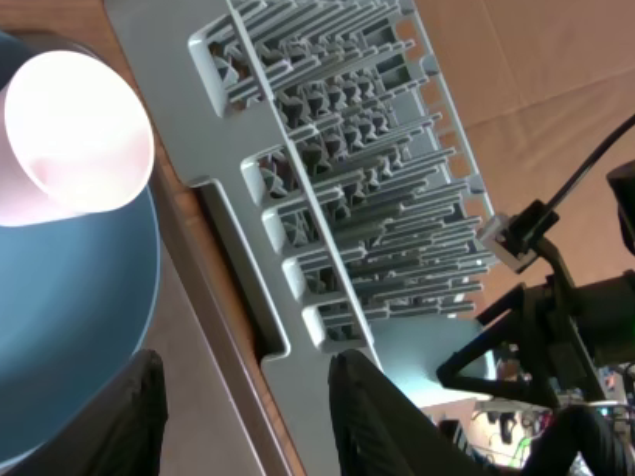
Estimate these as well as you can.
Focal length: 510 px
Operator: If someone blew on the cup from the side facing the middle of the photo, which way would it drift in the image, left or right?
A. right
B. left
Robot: B.
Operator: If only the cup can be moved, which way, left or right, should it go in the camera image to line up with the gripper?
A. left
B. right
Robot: B.
